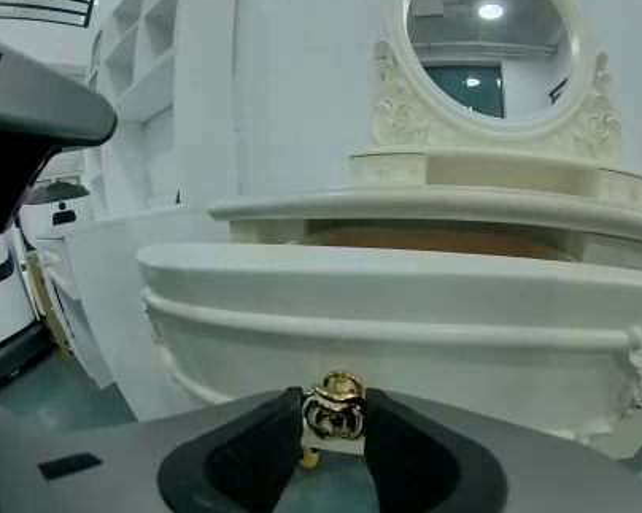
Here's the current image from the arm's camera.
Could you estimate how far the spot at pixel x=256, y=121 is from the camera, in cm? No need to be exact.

77

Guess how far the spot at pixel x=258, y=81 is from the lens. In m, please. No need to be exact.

0.73

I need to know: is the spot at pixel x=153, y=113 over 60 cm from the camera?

yes

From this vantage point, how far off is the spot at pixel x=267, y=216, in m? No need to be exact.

0.29

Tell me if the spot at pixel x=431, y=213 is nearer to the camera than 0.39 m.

yes

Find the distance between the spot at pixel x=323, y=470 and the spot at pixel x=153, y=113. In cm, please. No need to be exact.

164

